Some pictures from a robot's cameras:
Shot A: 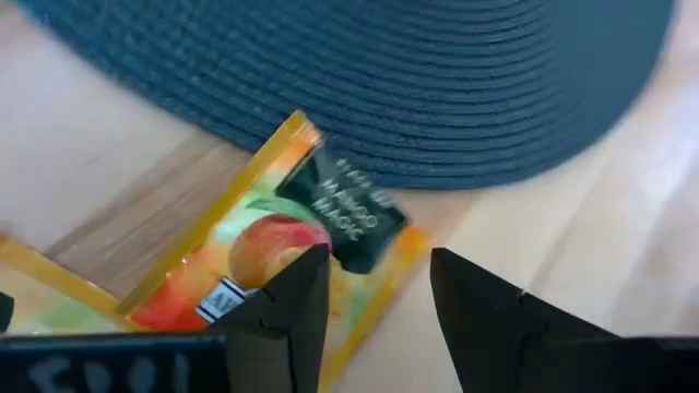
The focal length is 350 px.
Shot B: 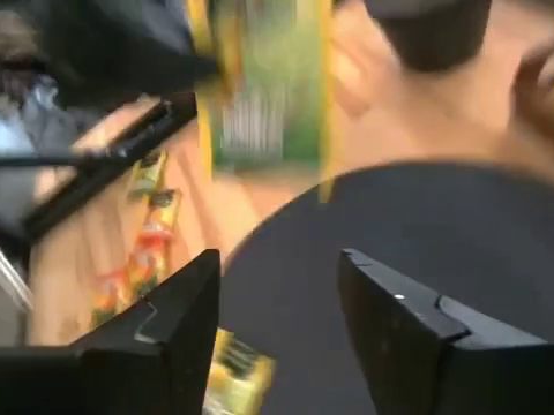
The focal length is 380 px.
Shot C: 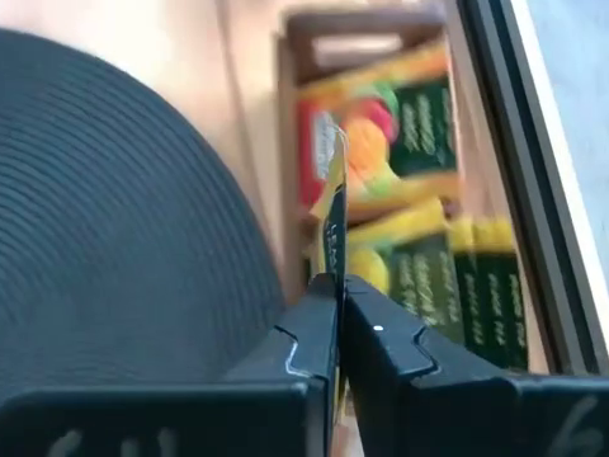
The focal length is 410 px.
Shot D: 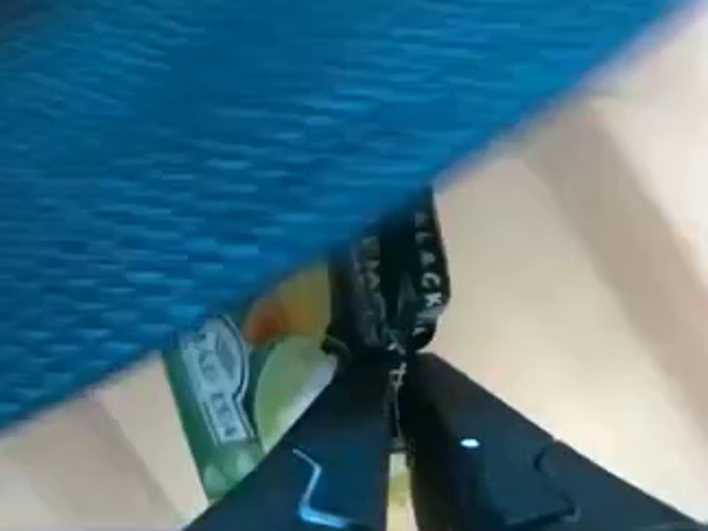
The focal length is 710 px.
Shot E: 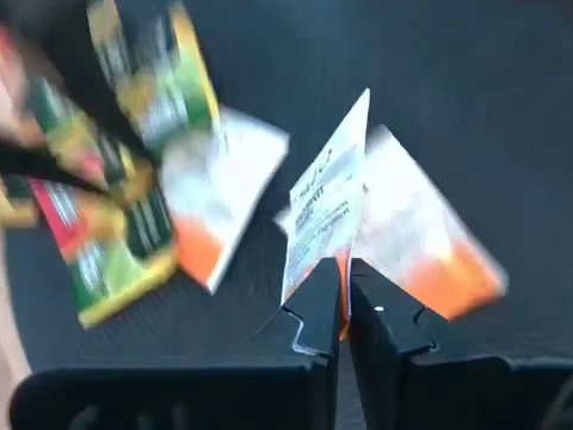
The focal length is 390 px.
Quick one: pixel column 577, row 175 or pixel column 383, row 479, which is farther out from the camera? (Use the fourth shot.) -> Pixel column 577, row 175
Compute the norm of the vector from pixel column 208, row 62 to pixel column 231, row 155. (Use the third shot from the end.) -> 5.6 cm
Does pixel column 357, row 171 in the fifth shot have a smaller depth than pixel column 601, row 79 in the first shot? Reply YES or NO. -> YES
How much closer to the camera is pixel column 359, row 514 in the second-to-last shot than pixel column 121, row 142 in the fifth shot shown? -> 11.4 cm
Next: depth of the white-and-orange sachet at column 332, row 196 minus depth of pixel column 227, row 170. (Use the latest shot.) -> -8.2 cm
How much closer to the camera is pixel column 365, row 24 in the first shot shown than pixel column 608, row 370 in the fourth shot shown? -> 3.3 cm
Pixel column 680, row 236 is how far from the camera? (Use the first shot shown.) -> 18.7 cm
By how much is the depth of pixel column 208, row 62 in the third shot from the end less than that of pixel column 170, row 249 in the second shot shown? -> 22.3 cm
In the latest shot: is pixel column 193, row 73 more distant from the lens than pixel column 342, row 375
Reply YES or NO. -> YES
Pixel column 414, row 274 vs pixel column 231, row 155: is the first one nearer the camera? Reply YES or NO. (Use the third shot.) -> YES
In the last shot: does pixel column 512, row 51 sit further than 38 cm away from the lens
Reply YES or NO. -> NO
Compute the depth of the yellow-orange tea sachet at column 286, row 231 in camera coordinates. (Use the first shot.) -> 10.9 cm
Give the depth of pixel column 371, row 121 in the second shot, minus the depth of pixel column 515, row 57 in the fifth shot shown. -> 24.9 cm
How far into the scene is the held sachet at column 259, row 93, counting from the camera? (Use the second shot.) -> 13.9 cm
